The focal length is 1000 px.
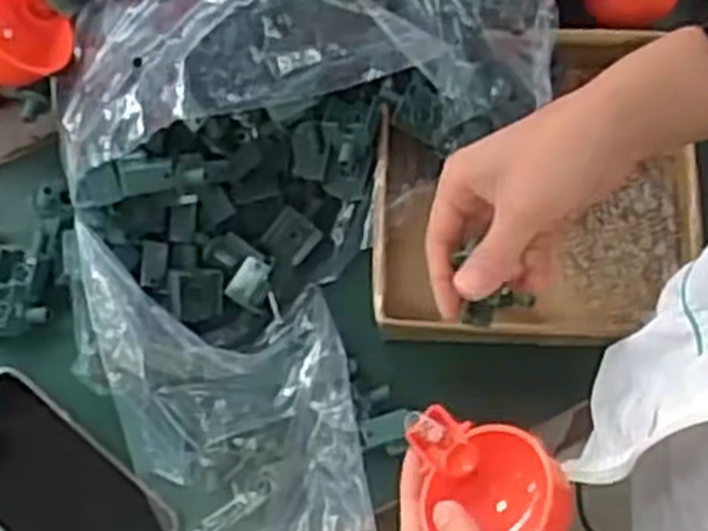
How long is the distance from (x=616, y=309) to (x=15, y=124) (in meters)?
0.398

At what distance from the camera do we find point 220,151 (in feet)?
1.998

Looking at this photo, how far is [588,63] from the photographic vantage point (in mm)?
632

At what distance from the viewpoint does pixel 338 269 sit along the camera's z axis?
0.619m

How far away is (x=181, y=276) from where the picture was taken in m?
0.596

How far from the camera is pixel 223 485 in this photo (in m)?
0.583

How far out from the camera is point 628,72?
0.459 metres

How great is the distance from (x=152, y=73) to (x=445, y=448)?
256 mm

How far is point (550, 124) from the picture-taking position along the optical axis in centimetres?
47.0

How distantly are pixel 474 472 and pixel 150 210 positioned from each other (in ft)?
0.853

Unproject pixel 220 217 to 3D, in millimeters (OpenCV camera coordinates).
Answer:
(-80, -29, 615)

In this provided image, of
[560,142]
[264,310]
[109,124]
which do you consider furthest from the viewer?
[264,310]

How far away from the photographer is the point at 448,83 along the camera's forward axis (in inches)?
22.57

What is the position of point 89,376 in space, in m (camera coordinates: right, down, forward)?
(-0.152, 0.065, 0.591)

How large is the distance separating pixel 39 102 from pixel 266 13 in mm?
171

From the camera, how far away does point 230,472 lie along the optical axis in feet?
1.919

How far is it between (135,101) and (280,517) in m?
0.247

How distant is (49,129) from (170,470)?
0.784ft

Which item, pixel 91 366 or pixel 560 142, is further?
pixel 91 366

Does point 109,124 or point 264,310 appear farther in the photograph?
point 264,310

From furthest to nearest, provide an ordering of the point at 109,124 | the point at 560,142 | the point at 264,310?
the point at 264,310 > the point at 109,124 > the point at 560,142

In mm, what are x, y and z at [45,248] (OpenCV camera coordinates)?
(-189, -10, 632)

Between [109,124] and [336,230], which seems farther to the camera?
[336,230]
